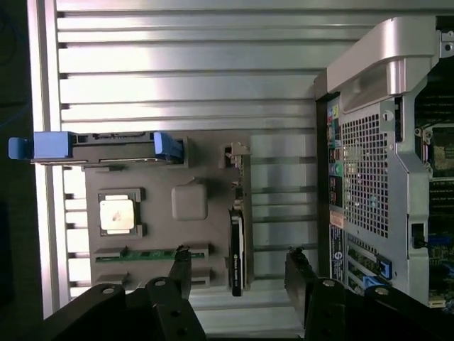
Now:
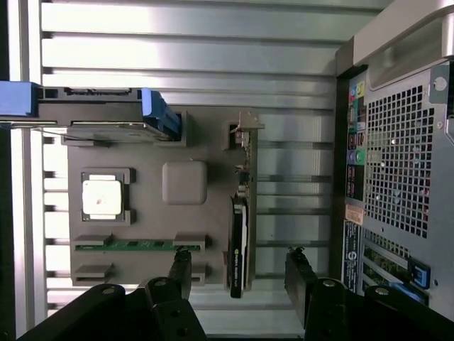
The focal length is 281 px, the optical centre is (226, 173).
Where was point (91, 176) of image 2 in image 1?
[106, 197]
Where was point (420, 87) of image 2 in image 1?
[377, 115]
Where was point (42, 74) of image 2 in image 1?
[61, 110]
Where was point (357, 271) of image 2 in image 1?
[343, 269]
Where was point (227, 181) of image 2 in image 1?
[225, 195]
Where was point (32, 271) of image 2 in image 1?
[57, 281]
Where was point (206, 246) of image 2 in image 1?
[210, 253]
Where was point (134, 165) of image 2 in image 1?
[143, 185]
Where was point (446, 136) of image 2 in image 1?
[396, 156]
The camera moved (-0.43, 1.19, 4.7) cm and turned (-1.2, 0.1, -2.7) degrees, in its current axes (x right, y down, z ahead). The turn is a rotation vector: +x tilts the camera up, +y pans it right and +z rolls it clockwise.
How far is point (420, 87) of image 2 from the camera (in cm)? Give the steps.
Same point in image 1: (377, 115)
Lens distortion: small
Without the rotation = (377, 115) rotated by (1.2, -0.1, 2.7) degrees = (380, 116)
Disparity in x = 380 - 420 = -40 px
Pixels from centre = 380 - 226 = 154 px
Depth = (focal length × move right - pixels from centre × move ahead) / disparity = (281 × (-0.43) - 154 × 4.7) / (-40) = (-120.83 - 723.8) / (-40) = -844.63 / (-40) = 21.1 cm
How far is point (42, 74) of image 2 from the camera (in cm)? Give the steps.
Same point in image 1: (61, 110)
Lens distortion: small
Without the rotation = (61, 110) rotated by (1.2, -0.1, 2.7) degrees = (63, 96)
Disparity in y = 96 - 74 = 22 px
Pixels from centre = 96 - 173 = -77 px
Depth = (focal length × move down - pixels from centre × move ahead) / disparity = (281 × 1.19 - (-77) × 4.7) / 22 = (334.39 - (-361.9)) / 22 = 696.29 / 22 = 31.6 cm
